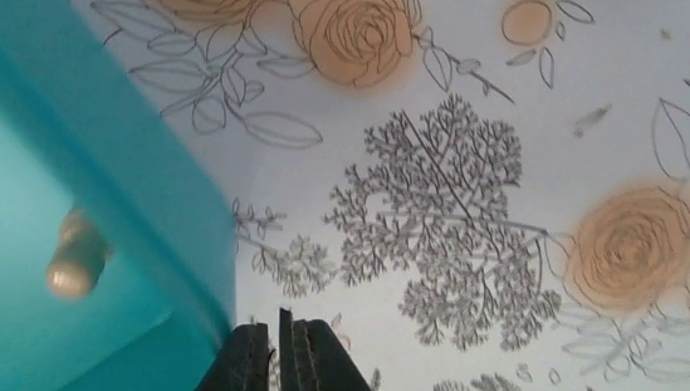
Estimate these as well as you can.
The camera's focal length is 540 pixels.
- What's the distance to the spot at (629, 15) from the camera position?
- 14 centimeters.
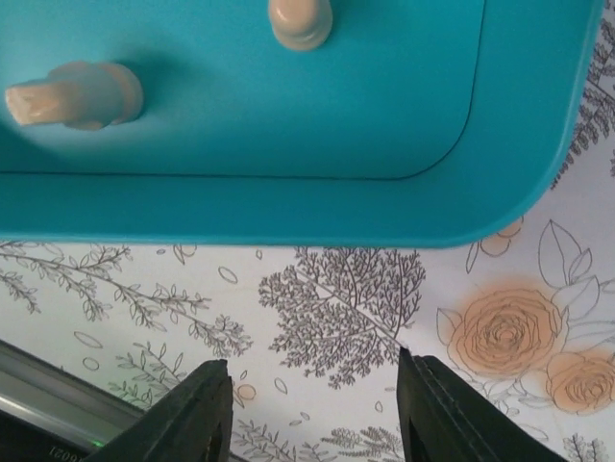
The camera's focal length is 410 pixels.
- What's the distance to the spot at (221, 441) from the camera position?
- 9 centimeters.
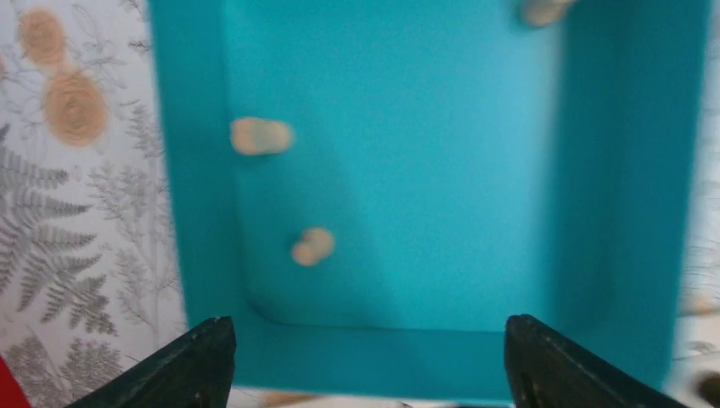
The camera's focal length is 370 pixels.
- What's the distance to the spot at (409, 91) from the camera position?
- 17 centimeters.
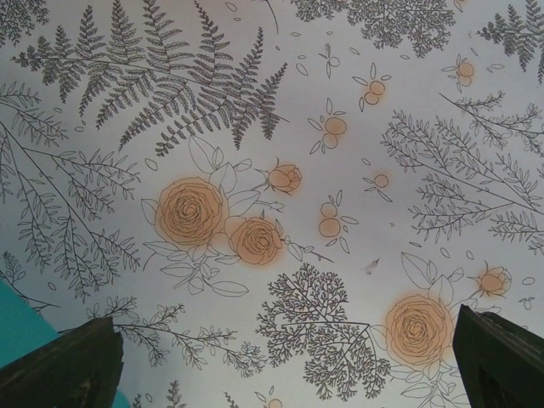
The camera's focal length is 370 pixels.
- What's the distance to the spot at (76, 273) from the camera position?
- 20 centimeters.
